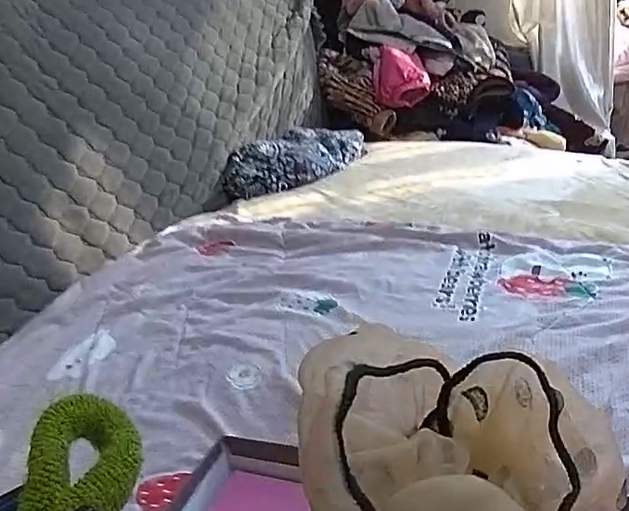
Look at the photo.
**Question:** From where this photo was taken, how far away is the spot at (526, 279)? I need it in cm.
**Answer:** About 66.0 centimetres.

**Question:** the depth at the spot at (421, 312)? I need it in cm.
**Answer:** Around 60.0 centimetres.

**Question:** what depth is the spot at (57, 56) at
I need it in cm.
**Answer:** Roughly 86.8 centimetres from the viewpoint.

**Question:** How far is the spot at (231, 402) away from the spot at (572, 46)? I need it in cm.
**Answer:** My estimate is 218.2 centimetres.

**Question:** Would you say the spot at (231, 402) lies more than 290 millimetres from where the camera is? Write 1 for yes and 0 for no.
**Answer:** 1

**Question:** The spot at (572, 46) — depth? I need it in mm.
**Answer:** Maybe 2087 millimetres.

